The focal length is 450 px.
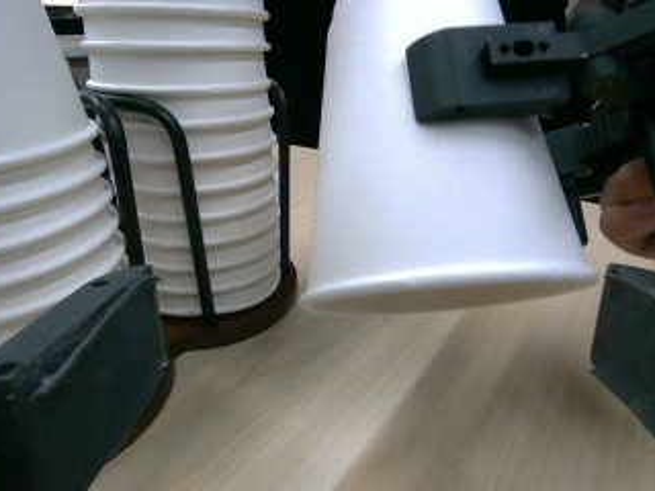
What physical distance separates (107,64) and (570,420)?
0.835ft

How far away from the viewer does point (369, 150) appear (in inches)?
4.90

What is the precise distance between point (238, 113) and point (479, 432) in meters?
0.18

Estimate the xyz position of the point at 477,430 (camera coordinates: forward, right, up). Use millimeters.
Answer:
(189, 65, -80)

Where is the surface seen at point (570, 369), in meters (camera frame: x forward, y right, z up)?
(0.222, 0.124, -0.063)

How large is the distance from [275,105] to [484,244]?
168 millimetres

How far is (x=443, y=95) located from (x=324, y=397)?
0.15 m

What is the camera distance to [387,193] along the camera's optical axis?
4.66 inches

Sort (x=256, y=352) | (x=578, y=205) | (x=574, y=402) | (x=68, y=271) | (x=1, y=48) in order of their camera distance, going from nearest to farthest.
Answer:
(x=1, y=48) < (x=68, y=271) < (x=578, y=205) < (x=574, y=402) < (x=256, y=352)

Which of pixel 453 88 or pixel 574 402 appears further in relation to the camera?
pixel 574 402

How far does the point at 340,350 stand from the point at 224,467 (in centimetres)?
8.4

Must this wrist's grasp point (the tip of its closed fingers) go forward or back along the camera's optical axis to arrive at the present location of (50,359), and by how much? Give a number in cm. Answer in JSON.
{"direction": "back", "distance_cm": 5.1}

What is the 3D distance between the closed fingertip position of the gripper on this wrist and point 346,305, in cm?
2.3

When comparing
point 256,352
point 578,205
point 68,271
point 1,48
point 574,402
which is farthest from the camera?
point 256,352

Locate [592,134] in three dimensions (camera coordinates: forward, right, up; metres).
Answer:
(0.172, 0.105, 0.044)

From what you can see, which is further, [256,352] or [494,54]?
[256,352]

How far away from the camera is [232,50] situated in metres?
0.20

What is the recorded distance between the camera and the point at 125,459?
181 mm

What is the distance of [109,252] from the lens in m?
0.18

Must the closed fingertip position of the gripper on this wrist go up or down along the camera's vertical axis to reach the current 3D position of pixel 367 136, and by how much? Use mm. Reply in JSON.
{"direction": "up", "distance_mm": 39}

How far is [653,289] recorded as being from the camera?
0.07 metres

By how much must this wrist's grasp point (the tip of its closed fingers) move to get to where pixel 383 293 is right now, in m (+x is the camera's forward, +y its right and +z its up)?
(0.003, 0.002, -0.005)

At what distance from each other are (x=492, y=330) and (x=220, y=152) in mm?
176

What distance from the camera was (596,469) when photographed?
172mm

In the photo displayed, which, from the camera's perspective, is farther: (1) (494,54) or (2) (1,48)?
(2) (1,48)

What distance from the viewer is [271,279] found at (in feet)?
0.85

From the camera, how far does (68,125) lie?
0.15 m
